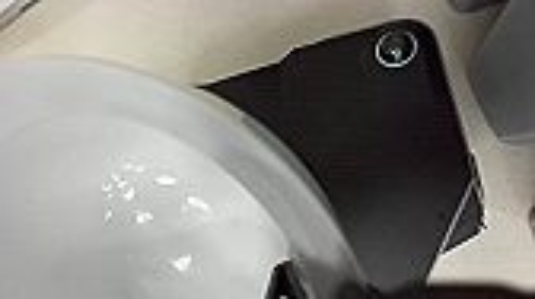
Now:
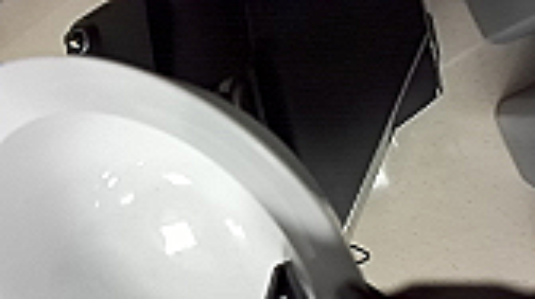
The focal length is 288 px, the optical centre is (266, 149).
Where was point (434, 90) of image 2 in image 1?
[476, 227]
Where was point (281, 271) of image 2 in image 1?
on the gripper
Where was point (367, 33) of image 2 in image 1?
[409, 168]
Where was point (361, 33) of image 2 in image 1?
[403, 167]
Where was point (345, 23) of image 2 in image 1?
[386, 155]
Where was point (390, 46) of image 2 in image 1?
[434, 185]
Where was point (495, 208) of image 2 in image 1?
out of view
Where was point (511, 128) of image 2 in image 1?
out of view
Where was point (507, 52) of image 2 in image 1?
out of view
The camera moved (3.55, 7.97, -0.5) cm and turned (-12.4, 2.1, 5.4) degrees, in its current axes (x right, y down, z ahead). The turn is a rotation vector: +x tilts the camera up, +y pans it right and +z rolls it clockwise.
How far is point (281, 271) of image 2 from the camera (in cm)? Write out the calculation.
Match in image 1: it moves with the camera, so can't triangulate
Depth by eye ≈ 11.1 cm
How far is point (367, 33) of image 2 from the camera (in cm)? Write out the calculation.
Match in image 1: (409, 168)
Lens distortion: small
Without the rotation = (409, 168) rotated by (12.4, -2.1, -5.4) degrees = (396, 93)
Disparity in y = 93 − 33 = 60 px
Pixels from centre = 93 − 149 = -56 px
Depth = (focal length × move down − pixels from centre × move ahead) ÷ disparity = (288 × 7.97 − (-56) × (-0.5)) ÷ 60 = (2295.36 − 28) ÷ 60 = 2267.36 ÷ 60 = 37.8 cm
